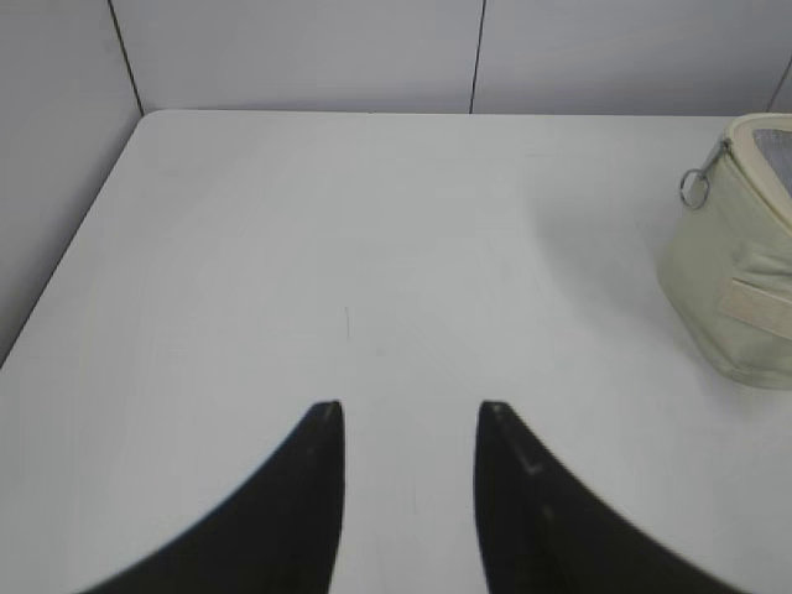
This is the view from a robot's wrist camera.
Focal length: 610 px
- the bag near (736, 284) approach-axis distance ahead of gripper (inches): 9.1
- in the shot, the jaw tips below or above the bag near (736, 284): below
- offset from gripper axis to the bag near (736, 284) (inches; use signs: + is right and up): 7.5, -2.1
